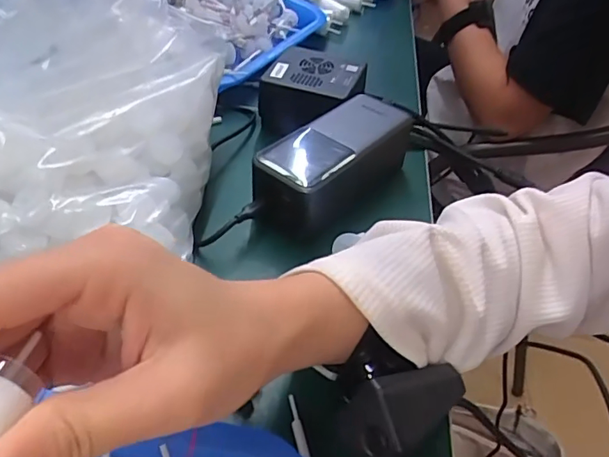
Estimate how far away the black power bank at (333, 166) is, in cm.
37.6
